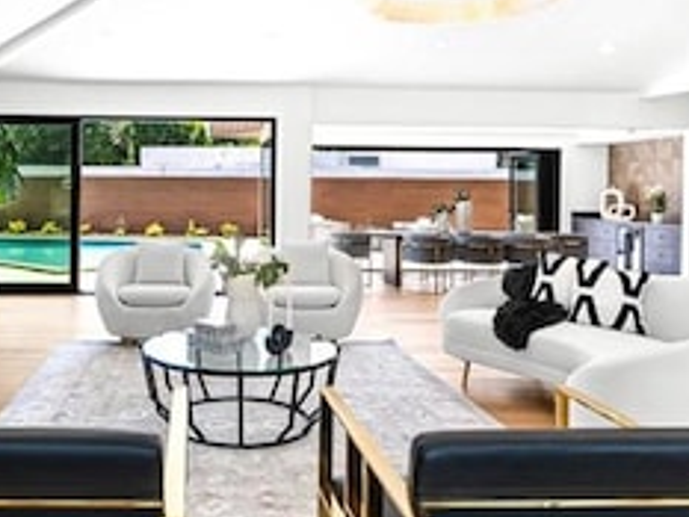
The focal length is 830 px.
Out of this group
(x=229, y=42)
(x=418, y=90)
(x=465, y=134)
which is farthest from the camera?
(x=465, y=134)

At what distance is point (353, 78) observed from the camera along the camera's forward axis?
888 centimetres

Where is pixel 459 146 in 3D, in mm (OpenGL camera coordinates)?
(1757, 1842, -13800)

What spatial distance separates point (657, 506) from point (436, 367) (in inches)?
163

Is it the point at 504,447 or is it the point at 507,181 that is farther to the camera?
the point at 507,181

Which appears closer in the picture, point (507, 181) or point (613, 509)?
point (613, 509)

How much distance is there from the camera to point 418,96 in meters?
9.39

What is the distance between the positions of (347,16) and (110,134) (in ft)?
11.7

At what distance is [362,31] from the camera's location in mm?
7432

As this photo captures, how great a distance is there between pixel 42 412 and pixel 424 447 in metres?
3.19

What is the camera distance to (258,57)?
7901 millimetres

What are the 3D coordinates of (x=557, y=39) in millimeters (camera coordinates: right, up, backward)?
(1900, 2039, -7975)

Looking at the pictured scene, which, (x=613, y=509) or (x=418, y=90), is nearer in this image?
(x=613, y=509)

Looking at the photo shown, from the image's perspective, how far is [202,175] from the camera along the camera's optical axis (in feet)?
38.8

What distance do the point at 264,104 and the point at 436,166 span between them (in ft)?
19.9

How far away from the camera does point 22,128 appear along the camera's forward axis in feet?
28.0

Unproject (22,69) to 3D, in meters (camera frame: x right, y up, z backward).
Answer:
(-3.29, 1.92, -7.96)

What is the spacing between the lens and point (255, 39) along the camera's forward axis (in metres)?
7.38

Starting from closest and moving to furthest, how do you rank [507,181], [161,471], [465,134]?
[161,471] → [465,134] → [507,181]

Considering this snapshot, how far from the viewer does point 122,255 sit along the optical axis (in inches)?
242

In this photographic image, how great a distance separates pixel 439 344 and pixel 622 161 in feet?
23.3

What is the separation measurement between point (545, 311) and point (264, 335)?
166 centimetres

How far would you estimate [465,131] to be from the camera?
10483mm
